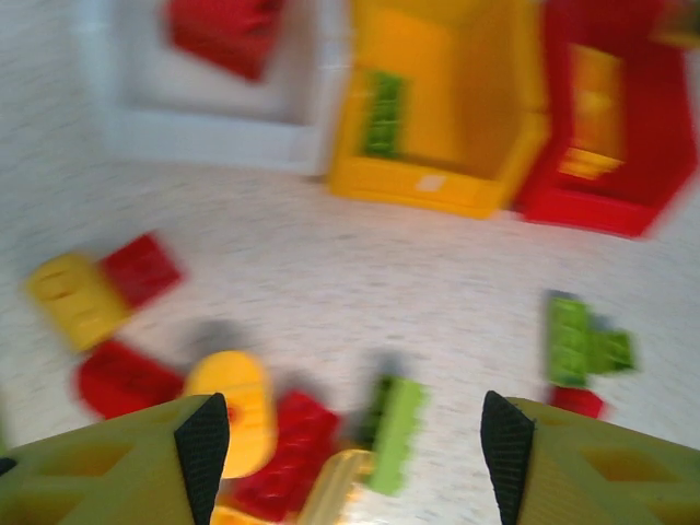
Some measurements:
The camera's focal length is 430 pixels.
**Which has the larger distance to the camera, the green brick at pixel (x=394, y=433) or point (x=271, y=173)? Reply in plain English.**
Of the green brick at pixel (x=394, y=433) and point (x=271, y=173), the more remote from the camera is point (x=271, y=173).

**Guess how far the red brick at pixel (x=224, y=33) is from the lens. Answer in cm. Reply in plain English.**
The depth of the red brick at pixel (x=224, y=33) is 24.9 cm.

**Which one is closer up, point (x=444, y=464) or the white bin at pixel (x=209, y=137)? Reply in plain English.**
Between point (x=444, y=464) and the white bin at pixel (x=209, y=137), the lens is nearest to the white bin at pixel (x=209, y=137).

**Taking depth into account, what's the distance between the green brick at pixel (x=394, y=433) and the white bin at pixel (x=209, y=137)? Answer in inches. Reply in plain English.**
Going straight from the green brick at pixel (x=394, y=433) to the white bin at pixel (x=209, y=137) covers 7.6 in.

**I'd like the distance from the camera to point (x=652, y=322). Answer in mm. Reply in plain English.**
From the viewpoint of this photo, point (x=652, y=322) is 362 mm away.

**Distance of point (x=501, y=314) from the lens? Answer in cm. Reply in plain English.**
Point (x=501, y=314) sits 31.6 cm from the camera.

